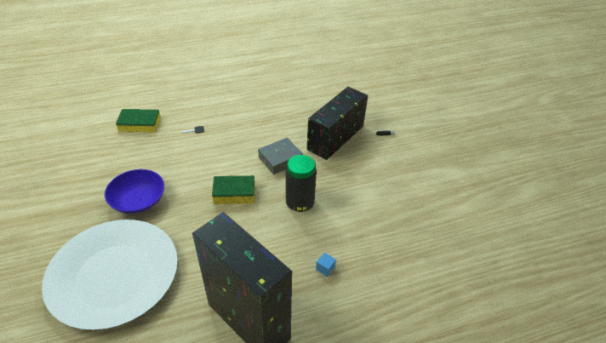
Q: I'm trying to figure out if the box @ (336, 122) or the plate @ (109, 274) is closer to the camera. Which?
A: The plate.
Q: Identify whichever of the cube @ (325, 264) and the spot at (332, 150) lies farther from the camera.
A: The spot at (332, 150).
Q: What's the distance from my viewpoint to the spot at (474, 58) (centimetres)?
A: Around 151.9 centimeters.
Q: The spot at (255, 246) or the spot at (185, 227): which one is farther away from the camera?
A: The spot at (185, 227).
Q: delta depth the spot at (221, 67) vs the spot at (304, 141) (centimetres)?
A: Around 23.6 centimeters.
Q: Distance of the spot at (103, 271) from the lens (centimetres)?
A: Around 90.4 centimeters.
